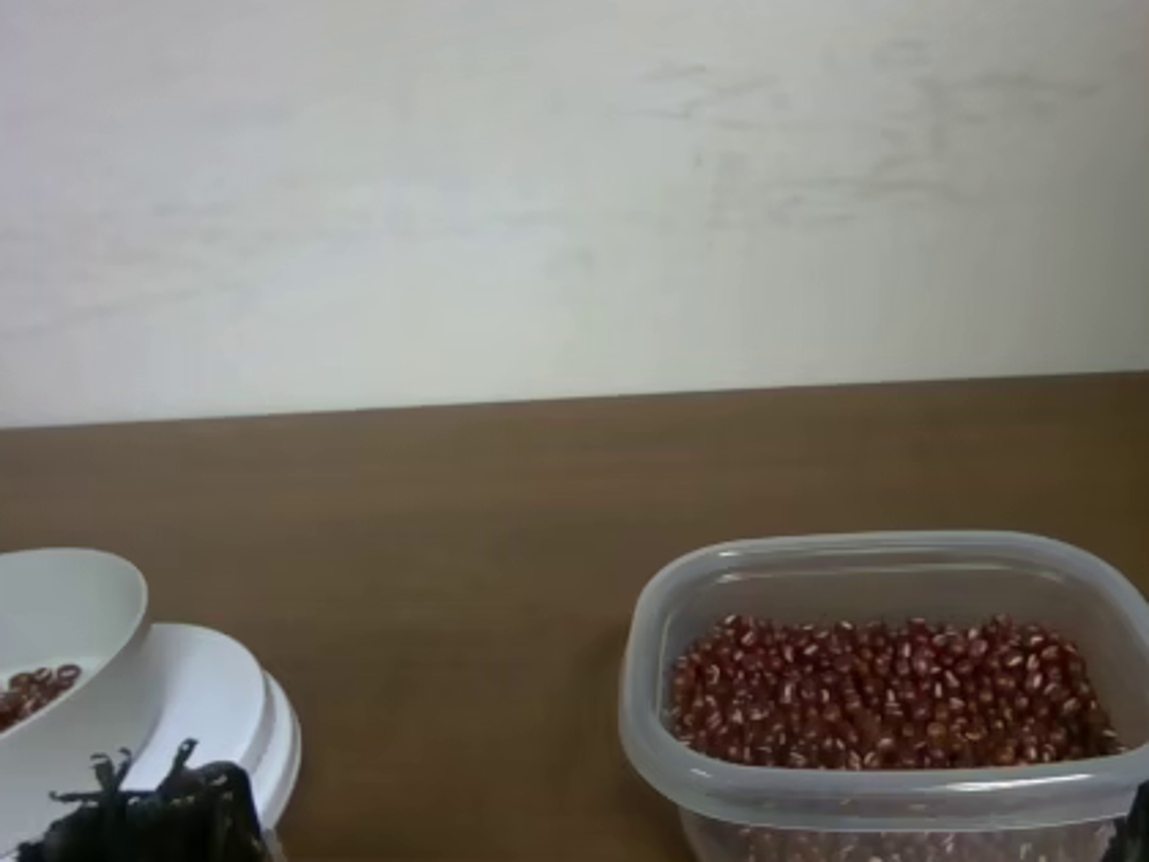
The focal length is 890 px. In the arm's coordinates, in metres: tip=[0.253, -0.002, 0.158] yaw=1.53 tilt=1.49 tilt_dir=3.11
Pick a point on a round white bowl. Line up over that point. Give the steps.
Round white bowl: pixel (23, 611)
Where the gripper would land: below the image
Error right in the image ≈ -0.257 m
Error up in the image ≈ 0.192 m
Image right, in the arm's axes = (cos(yaw), sin(yaw)) = (cos(1.53), sin(1.53)) = (0.041, 0.999)
Image up, in the arm's axes = (-sin(yaw), cos(yaw)) = (-0.999, 0.041)
Move = error right · image right + error up · image up = -0.257 · (0.041, 0.999) + 0.192 · (-0.999, 0.041) = (-0.202, -0.249) m
Target = tip + move = (0.253, -0.002) + (-0.202, -0.249) = (0.051, -0.251) m
Length of the move = √((-0.202)² + (-0.249)²) = 0.321 m
Lined up to begin with (within 0.02 m)? 0.321 ≥ 0.02, so no
